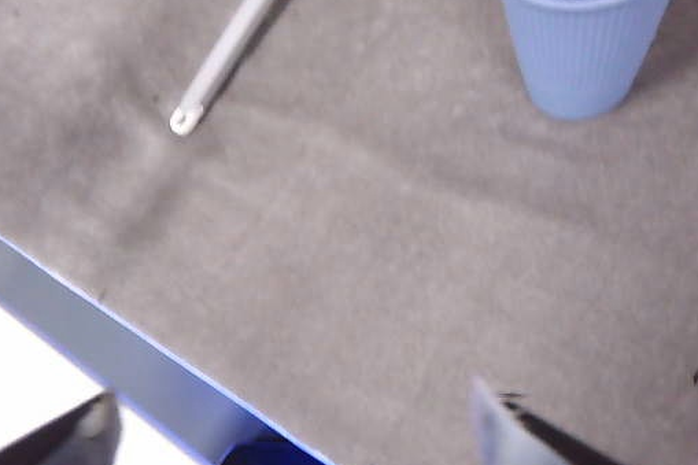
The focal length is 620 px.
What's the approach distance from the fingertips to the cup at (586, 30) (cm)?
Around 15.8 centimeters
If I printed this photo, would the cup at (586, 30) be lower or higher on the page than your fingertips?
Higher
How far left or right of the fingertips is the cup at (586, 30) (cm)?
Right 11.6 centimeters
